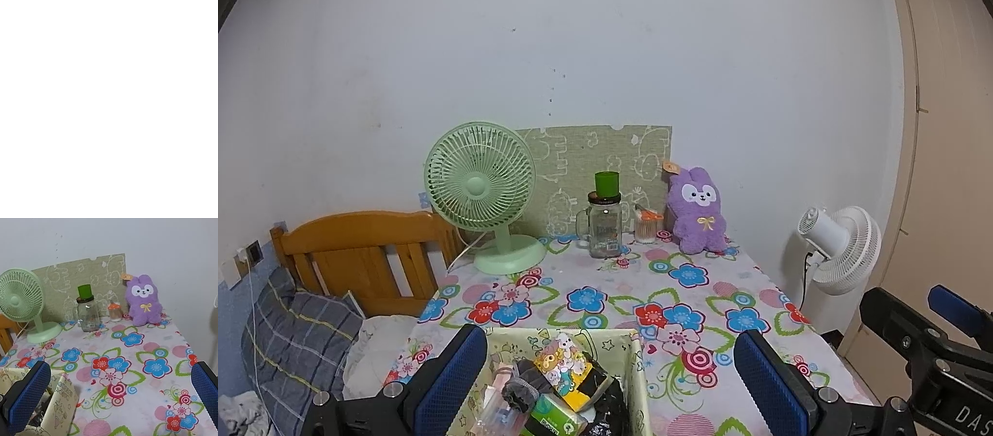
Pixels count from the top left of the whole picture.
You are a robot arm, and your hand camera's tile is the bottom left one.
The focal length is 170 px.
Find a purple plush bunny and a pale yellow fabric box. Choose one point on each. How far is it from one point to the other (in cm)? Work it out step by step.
Purple plush bunny: at (144, 300), depth ≈ 67.0 cm
Pale yellow fabric box: at (56, 412), depth ≈ 24.8 cm
Gap across the image ≈ 30.8 cm
Depth gap = 67.0 − 24.8 = 42.2 cm
Straight-line distance = √(gap across the image² + depth gap²) = √(30.8² + 42.2²) = 52.2 cm
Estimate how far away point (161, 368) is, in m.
0.440
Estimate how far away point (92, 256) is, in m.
0.711
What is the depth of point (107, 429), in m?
0.286
